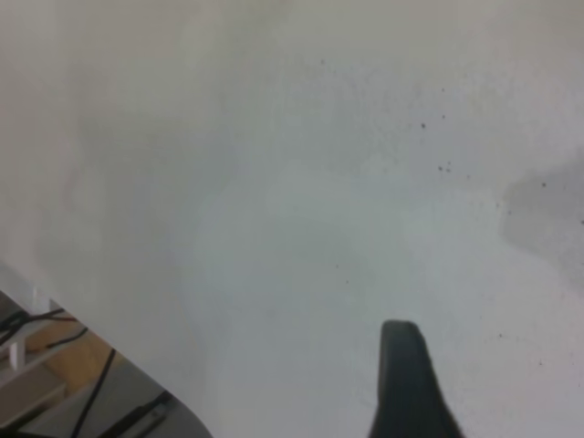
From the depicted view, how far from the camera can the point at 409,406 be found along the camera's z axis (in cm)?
9.0

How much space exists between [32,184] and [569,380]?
297 mm

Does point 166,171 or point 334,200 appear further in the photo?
point 166,171

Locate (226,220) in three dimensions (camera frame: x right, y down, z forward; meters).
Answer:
(-0.028, -0.002, 0.258)

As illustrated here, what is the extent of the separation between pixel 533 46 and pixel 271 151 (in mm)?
105

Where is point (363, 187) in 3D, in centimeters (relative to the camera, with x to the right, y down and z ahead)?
(2.9, -1.4, 21.4)

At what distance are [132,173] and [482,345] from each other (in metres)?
0.182

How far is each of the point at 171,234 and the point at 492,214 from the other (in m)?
0.159

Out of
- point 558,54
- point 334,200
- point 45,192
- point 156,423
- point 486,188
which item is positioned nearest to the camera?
point 558,54

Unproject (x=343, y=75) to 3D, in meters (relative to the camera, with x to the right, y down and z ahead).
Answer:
(0.021, -0.054, 0.202)

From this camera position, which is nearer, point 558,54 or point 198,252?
point 558,54

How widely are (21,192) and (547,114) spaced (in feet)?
0.975

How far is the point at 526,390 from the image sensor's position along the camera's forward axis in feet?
0.676

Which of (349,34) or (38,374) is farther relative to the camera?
(38,374)

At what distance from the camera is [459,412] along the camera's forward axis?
8.89 inches

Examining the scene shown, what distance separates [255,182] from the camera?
0.793 feet

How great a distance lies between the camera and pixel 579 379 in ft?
0.636

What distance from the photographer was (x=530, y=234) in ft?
0.610

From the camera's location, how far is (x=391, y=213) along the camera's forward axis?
21.1 cm

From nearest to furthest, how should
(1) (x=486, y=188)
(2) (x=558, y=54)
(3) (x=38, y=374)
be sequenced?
(2) (x=558, y=54)
(1) (x=486, y=188)
(3) (x=38, y=374)

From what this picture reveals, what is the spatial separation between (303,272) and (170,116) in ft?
0.308

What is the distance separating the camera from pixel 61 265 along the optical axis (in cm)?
34.8

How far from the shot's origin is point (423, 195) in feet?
0.661
